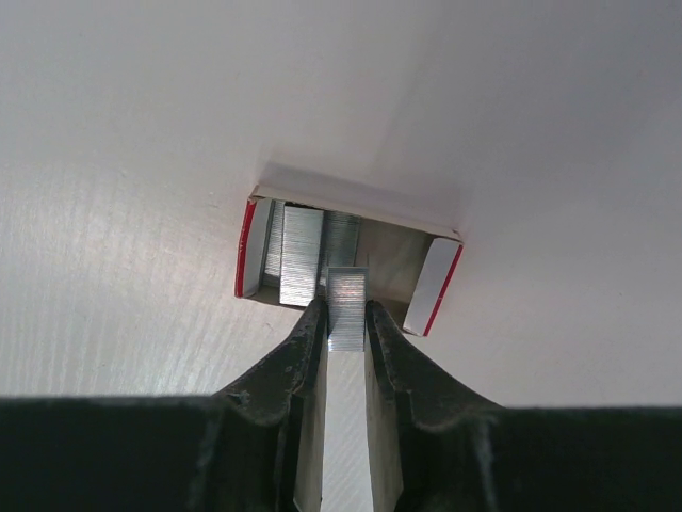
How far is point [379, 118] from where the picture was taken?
~13.5 centimeters

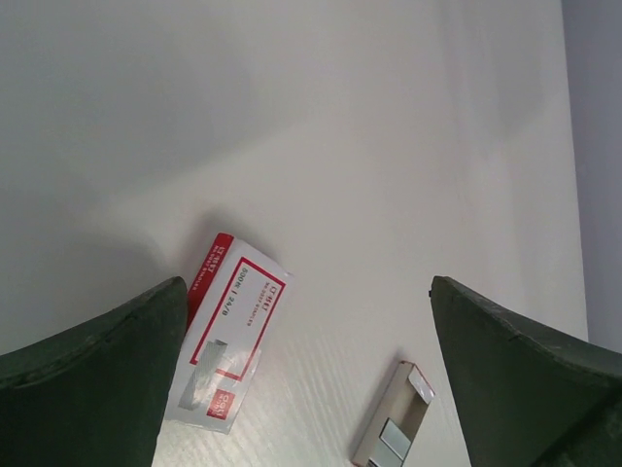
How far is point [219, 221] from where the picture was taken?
~16.5 centimeters

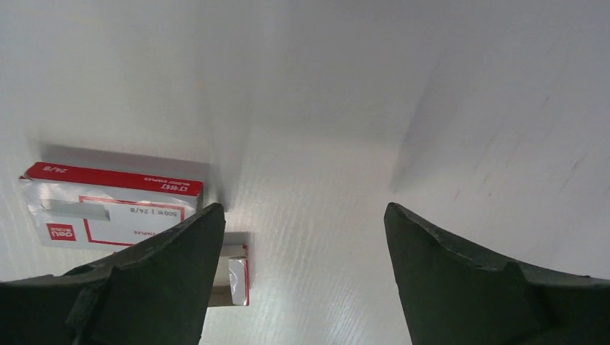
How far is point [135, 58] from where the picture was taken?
~11.5 centimeters

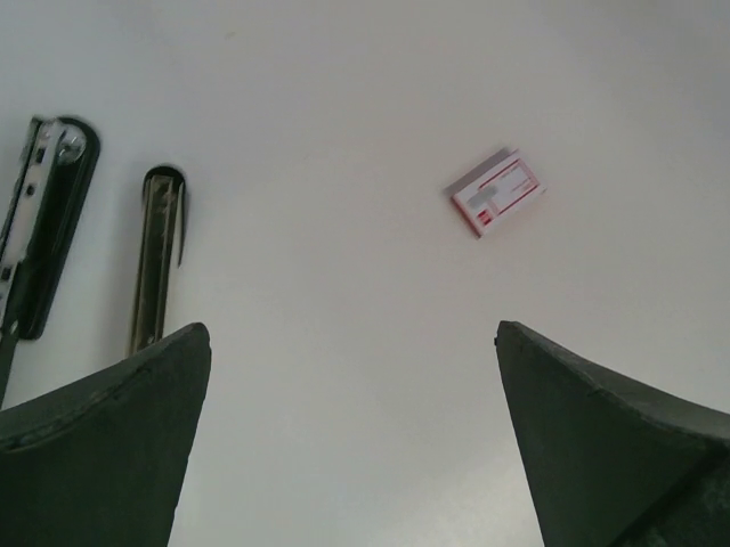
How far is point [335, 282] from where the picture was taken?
~36.1 centimeters

